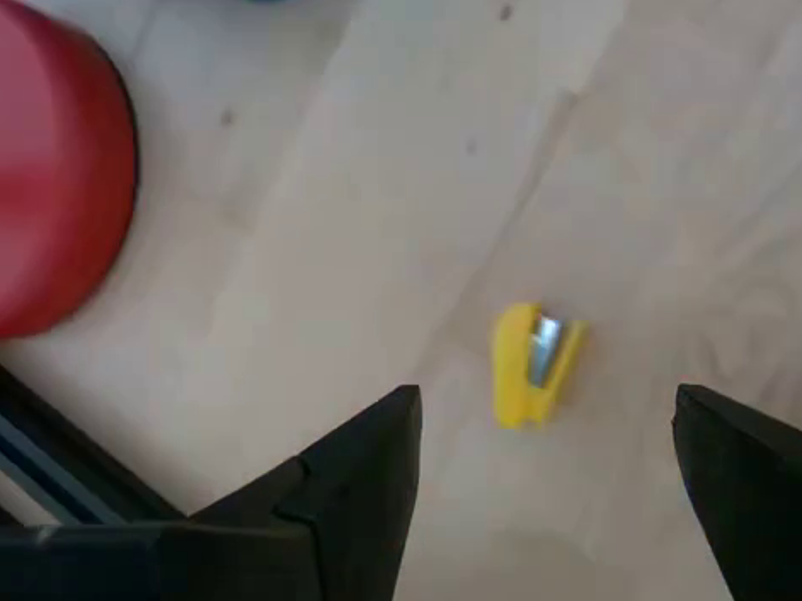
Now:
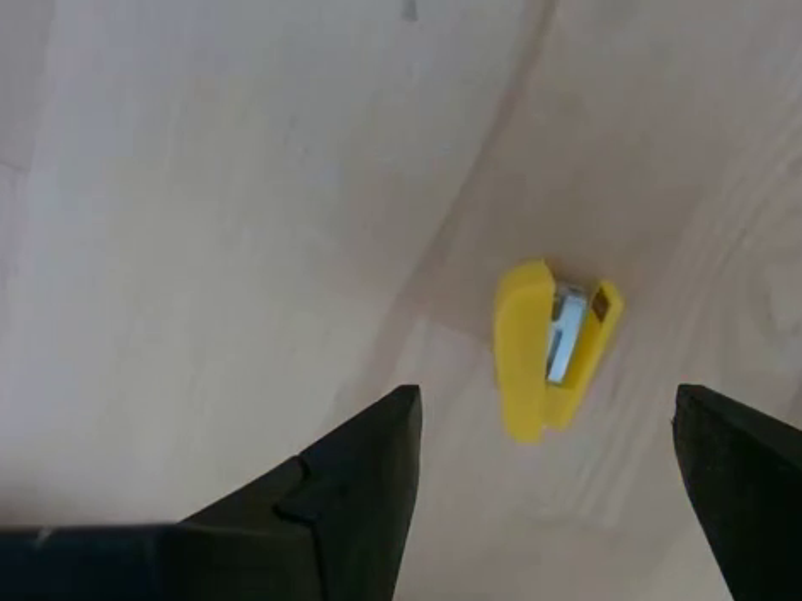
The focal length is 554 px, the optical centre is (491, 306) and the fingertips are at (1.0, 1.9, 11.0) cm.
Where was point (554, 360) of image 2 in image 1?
[533, 366]
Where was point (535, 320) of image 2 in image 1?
[519, 331]
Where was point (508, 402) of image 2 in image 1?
[498, 401]
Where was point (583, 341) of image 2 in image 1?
[556, 352]
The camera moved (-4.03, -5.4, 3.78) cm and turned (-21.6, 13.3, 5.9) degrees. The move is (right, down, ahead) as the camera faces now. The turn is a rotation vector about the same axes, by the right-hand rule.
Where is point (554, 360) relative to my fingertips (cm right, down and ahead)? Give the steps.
In image 1: (533, 366)
Lens distortion: small
With the camera's turn undone = (533, 366) rotated by (21.6, -13.3, -5.9) degrees = (396, 154)
Shift in y = 154 - 360 = -206 px
Pixels from centre = 154 - 306 = -152 px
Depth = (focal length × move down - pixels from centre × move ahead) / shift = (554 × (-5.4) - (-152) × 3.78) / (-206) = (-2991.6 - (-574.56)) / (-206) = -2417.04 / (-206) = 11.7 cm
Right of the camera = (x - centre x) × depth / focal length = (554 - 491) × 11.7 / 554 = 1.3 cm
Down from the camera = (y - centre y) × depth / focal length = (360 - 306) × 11.7 / 554 = 1.1 cm
From the fingertips = (right, down, depth) - fingertips = (1.3, 1.1, 11.7) - (1.0, 1.9, 11.0) = (0.3, -0.8, 0.7) cm
Between the fingers? maybe
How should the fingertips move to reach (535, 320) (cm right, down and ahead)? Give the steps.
In image 1: (519, 331)
Lens distortion: small
With the camera's turn undone = (519, 331) rotated by (21.6, -13.3, -5.9) degrees = (377, 117)
Shift in y = 117 - 320 = -203 px
Pixels from centre = 117 - 306 = -189 px
Depth = (focal length × move down - pixels from centre × move ahead) / shift = (554 × (-5.4) - (-189) × 3.78) / (-203) = (-2991.6 - (-714.42)) / (-203) = -2277.18 / (-203) = 11.2 cm
Right of the camera = (x - centre x) × depth / focal length = (535 - 491) × 11.2 / 554 = 0.9 cm
Down from the camera = (y - centre y) × depth / focal length = (320 - 306) × 11.2 / 554 = 0.3 cm
From the fingertips = (right, down, depth) - fingertips = (0.9, 0.3, 11.2) - (1.0, 1.9, 11.0) = (-0.1, -1.6, 0.2) cm
Between the fingers? maybe
